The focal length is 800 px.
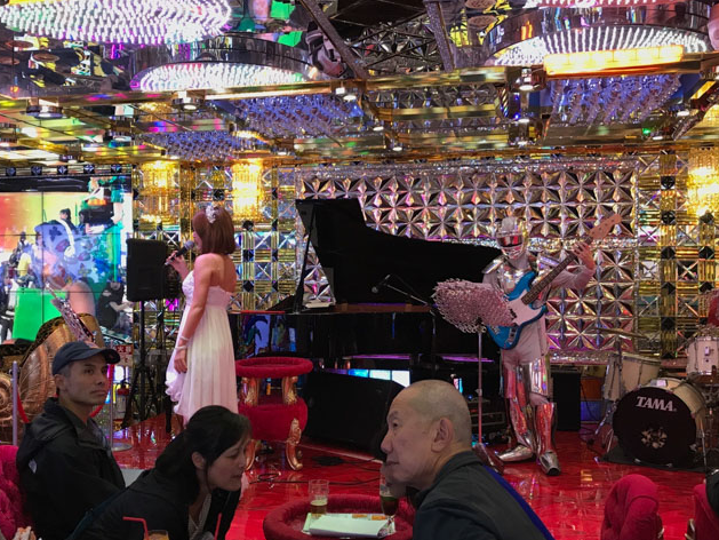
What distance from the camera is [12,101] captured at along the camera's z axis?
8.02 metres

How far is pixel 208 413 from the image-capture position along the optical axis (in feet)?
9.50

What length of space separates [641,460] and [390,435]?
20.4ft

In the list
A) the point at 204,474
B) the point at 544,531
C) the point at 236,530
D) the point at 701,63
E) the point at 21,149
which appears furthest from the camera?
the point at 21,149

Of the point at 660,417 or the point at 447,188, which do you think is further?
the point at 447,188

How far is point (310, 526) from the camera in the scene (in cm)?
320

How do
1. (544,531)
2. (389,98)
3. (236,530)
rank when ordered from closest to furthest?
(544,531), (236,530), (389,98)

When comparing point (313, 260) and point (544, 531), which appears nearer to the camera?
point (544, 531)

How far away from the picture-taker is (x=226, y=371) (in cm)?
560

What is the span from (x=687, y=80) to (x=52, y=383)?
658cm

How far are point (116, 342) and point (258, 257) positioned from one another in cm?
262

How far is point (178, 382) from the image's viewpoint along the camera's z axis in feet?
18.4

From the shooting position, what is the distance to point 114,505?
9.15 ft

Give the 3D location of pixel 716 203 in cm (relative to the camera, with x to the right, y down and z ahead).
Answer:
(462, -87, 1062)

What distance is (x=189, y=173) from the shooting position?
12.0 metres

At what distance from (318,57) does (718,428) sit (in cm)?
613

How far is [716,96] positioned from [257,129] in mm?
5019

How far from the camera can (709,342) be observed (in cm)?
759

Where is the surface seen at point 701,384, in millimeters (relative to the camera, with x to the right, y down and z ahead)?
(3193, 1077, 7620)

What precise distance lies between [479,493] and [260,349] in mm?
6075

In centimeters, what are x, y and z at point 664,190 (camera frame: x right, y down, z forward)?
(402, -105, 1076)

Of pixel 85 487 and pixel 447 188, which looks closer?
pixel 85 487

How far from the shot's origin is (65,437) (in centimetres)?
320
